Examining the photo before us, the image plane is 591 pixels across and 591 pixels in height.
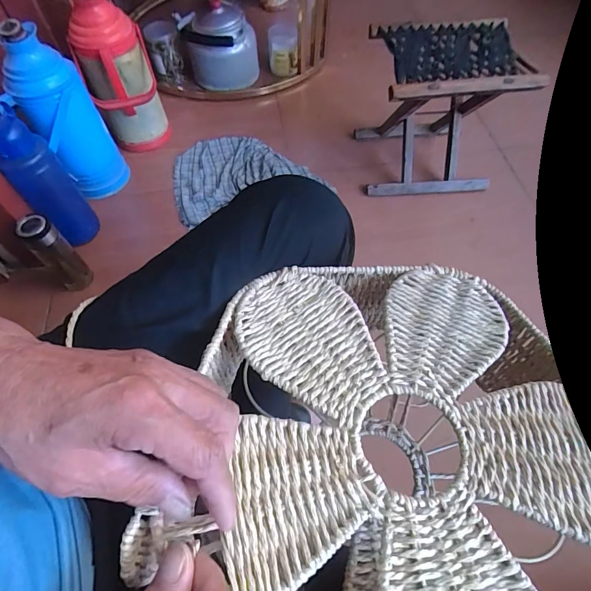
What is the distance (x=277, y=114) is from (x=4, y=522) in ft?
3.929

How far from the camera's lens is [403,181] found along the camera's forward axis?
989 millimetres

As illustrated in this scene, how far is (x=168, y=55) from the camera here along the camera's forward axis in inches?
47.00

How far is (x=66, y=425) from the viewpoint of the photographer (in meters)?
0.188

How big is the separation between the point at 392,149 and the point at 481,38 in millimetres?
312

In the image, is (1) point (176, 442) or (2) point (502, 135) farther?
(2) point (502, 135)

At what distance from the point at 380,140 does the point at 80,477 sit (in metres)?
1.108

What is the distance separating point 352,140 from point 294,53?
40.3 cm

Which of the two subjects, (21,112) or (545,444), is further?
(21,112)

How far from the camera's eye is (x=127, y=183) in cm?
107.5

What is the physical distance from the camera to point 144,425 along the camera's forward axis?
0.629ft

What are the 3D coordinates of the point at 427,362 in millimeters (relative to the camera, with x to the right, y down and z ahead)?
(111, 56, 321)

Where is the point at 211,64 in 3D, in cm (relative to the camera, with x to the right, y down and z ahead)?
(-26.1, -71.6, 119.1)

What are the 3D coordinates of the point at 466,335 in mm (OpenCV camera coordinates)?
(152, 36, 341)

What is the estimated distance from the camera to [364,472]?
26.7 cm

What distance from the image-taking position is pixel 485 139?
3.474ft

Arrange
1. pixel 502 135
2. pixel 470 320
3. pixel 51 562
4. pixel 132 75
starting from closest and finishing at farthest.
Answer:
pixel 51 562 < pixel 470 320 < pixel 132 75 < pixel 502 135

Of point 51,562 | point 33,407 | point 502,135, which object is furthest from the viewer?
point 502,135

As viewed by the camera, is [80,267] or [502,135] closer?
[80,267]

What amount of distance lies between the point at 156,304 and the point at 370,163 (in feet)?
2.862

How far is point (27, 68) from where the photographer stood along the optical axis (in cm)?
75.0

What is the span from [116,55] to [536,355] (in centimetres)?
101.0

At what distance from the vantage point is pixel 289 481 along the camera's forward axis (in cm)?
25.9
